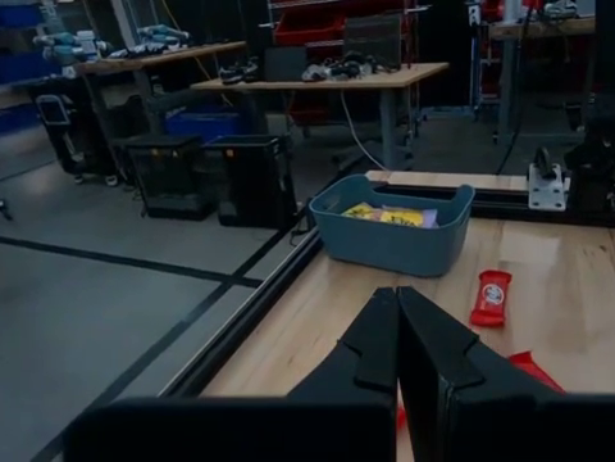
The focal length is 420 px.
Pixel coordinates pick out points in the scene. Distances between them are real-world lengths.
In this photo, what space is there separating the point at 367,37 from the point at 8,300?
275.8 cm

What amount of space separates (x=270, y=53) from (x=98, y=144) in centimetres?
175.9

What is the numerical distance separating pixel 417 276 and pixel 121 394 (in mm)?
1432

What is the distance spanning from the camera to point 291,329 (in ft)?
1.535

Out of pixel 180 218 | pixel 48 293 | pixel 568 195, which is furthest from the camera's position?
pixel 180 218

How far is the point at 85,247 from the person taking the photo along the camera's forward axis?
108.37 inches

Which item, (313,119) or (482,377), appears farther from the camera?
(313,119)

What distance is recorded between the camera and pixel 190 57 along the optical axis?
3357 millimetres

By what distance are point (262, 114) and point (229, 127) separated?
1.407ft

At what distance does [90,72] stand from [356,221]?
343.3 cm

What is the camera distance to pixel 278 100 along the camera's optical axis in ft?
13.171

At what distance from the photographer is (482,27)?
2283mm

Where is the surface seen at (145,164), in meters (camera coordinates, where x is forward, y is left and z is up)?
(2.880, 1.067, 0.439)

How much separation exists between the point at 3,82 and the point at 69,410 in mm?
4470

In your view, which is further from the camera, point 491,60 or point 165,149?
point 491,60

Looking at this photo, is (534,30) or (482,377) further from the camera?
(534,30)

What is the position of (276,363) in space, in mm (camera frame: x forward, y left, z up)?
(425, 31, -135)

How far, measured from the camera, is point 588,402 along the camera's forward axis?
3.2cm

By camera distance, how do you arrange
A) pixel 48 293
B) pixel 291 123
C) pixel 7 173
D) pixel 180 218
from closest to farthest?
pixel 48 293
pixel 180 218
pixel 291 123
pixel 7 173

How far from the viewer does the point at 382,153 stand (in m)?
3.165

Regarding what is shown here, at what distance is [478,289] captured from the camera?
0.474m

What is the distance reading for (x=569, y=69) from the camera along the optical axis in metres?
2.928

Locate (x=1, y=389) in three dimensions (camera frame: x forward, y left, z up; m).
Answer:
(1.703, 1.164, -0.608)
